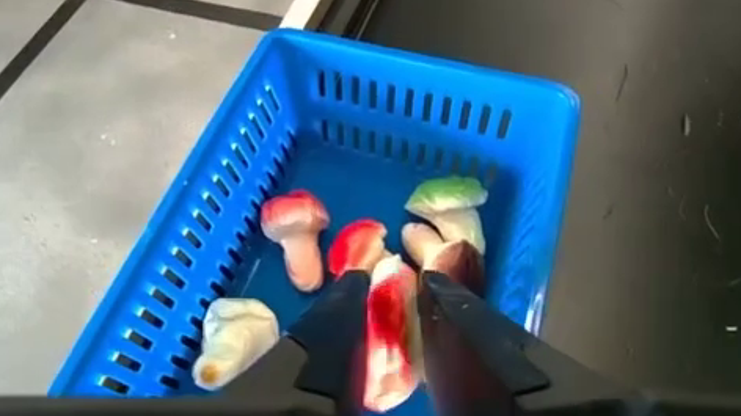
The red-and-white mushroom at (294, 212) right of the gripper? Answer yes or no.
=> No.
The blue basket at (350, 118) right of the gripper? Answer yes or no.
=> No.
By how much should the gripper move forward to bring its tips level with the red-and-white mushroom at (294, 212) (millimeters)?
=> The red-and-white mushroom at (294, 212): 76 millimeters.
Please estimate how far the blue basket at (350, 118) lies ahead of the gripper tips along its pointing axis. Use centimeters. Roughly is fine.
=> That'd be 11 centimeters.
